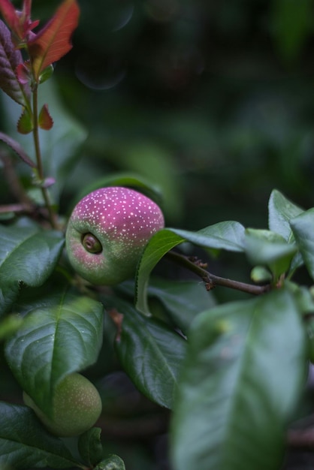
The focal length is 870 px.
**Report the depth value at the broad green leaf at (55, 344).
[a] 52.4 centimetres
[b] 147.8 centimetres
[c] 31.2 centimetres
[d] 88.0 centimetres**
c

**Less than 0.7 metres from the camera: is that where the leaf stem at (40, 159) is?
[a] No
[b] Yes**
b

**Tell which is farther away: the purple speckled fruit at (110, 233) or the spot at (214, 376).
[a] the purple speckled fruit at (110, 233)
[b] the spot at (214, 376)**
a

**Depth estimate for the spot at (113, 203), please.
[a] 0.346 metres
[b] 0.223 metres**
a

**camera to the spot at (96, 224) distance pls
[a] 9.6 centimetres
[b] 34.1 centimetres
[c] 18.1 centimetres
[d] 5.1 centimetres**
b

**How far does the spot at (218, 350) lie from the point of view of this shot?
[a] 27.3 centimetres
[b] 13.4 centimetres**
a

